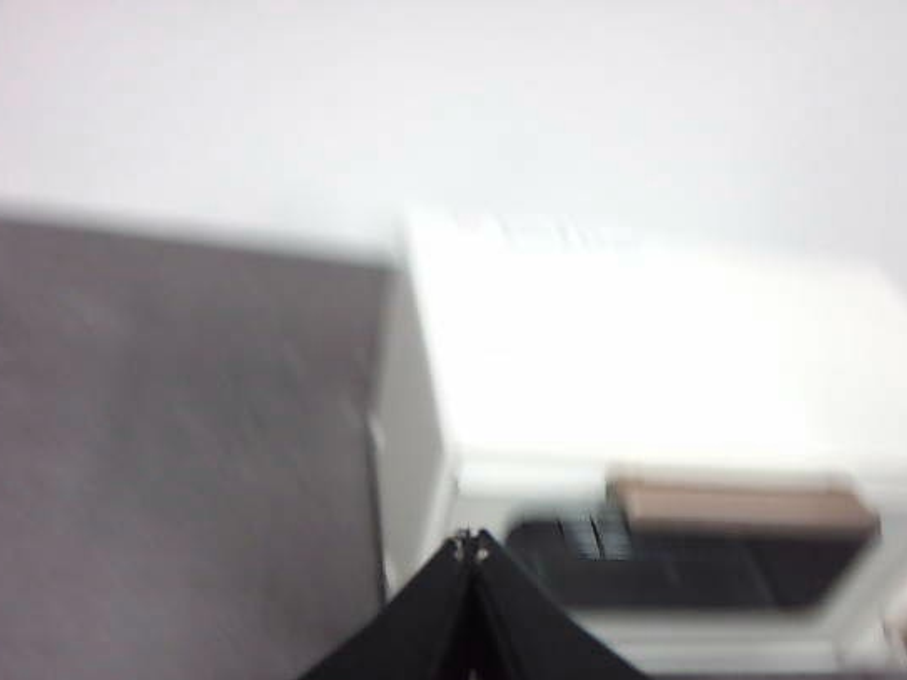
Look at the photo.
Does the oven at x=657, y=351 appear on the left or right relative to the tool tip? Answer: right
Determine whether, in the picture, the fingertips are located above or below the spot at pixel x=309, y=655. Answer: above
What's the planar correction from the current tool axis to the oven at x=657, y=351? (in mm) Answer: right: 102 millimeters; down: 50 millimeters
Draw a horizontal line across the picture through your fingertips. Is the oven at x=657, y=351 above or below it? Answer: above
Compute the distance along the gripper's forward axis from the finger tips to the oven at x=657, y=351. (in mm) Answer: 299 millimeters
